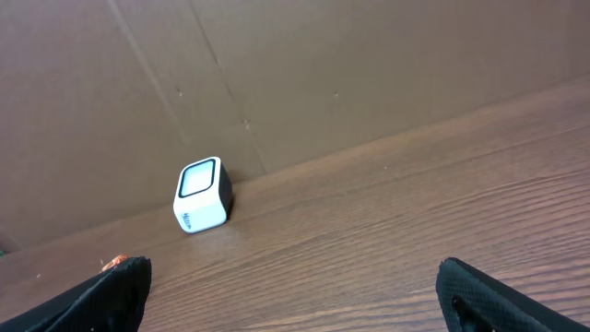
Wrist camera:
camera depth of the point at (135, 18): 55.3 centimetres.
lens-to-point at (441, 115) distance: 59.6 centimetres.
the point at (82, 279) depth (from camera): 54.3 centimetres.
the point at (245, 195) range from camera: 60.9 centimetres.
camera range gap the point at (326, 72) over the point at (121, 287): 49.6 centimetres.
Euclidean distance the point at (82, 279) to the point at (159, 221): 16.7 centimetres.
